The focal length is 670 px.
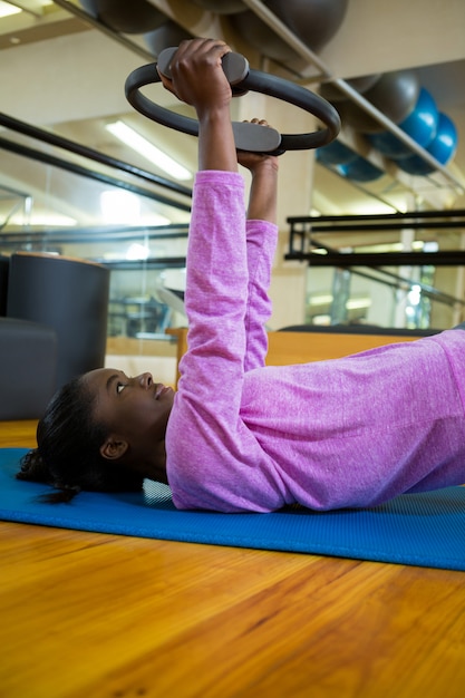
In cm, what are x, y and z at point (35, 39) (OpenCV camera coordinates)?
(-155, -243, 527)

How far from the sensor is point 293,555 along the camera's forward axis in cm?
87

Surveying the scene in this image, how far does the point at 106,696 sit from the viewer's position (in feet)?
1.60

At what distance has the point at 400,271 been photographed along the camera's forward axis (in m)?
5.00

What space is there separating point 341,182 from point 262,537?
15.7ft

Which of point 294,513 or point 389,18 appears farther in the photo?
point 389,18

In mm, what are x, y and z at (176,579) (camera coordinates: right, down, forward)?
(-64, 265, 772)

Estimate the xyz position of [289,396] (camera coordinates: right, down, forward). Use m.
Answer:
(0.09, 0.08, 1.07)

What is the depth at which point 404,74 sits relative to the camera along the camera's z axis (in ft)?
14.5

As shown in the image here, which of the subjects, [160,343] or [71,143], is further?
[160,343]

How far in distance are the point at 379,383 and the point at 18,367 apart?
1527mm

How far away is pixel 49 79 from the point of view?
524cm

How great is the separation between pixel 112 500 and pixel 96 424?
15 cm

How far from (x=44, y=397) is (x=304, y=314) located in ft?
9.62

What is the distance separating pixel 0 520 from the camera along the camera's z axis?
40.1 inches

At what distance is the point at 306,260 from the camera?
4633 mm

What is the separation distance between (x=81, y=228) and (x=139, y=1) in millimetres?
1285

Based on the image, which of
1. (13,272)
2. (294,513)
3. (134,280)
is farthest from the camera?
(134,280)

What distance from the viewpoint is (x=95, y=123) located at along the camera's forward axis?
5078mm

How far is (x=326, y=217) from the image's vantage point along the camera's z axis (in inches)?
182

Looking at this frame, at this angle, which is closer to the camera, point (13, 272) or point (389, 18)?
point (13, 272)

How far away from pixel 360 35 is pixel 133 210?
1.89m

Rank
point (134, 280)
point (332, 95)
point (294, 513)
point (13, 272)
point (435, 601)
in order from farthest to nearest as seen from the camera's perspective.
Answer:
point (332, 95), point (134, 280), point (13, 272), point (294, 513), point (435, 601)
